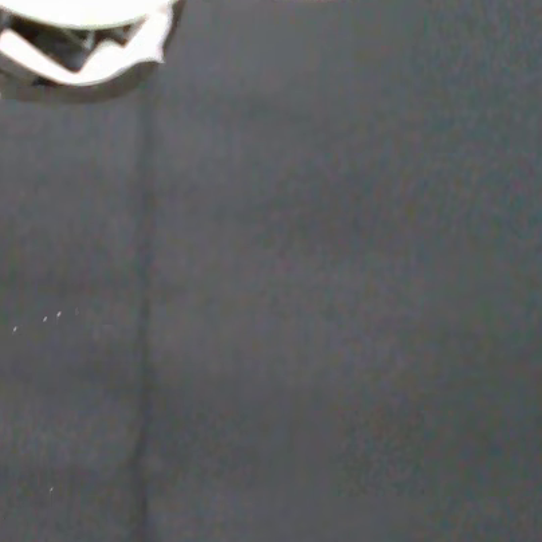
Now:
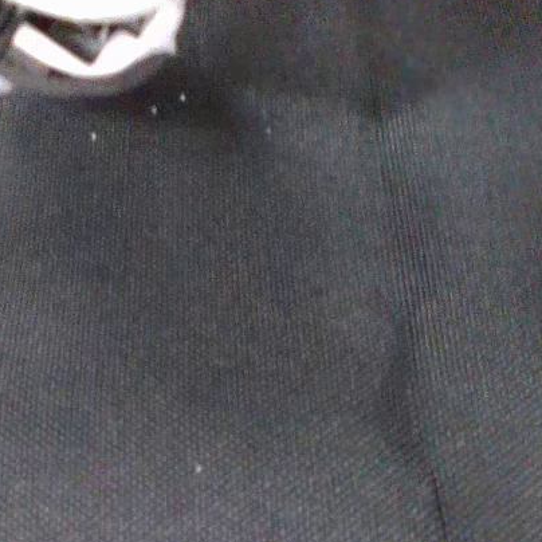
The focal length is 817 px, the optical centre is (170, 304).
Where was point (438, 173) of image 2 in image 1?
[164, 364]
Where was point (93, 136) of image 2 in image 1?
[12, 328]
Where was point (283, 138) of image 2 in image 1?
[100, 340]
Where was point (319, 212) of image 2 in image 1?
[111, 378]
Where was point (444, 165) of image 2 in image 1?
[167, 361]
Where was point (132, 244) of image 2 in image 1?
[26, 385]
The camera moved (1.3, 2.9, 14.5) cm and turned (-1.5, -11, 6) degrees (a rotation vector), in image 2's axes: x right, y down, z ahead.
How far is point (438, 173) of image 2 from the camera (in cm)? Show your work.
Match in image 1: (164, 364)
Lens distortion: small
Without the rotation = (164, 364) rotated by (1.5, 11, -6) degrees = (328, 335)
Shift in y = 335 − 173 = 162 px
Pixels from centre = 335 − 304 = 31 px
Depth = (focal length × move down − pixels from centre × move ahead) / shift = (817 × 2.9 − 31 × 14.5) / 162 = (2369.3 − 449.5) / 162 = 1919.8 / 162 = 11.9 cm
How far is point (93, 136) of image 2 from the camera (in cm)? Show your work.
Match in image 1: (12, 328)
Lens distortion: small
Without the rotation = (12, 328) rotated by (1.5, 11, -6) degrees = (173, 314)
Shift in y = 314 − 136 = 178 px
Pixels from centre = 314 − 304 = 10 px
Depth = (focal length × move down − pixels from centre × move ahead) / shift = (817 × 2.9 − 10 × 14.5) / 178 = (2369.3 − 145) / 178 = 2224.3 / 178 = 12.5 cm
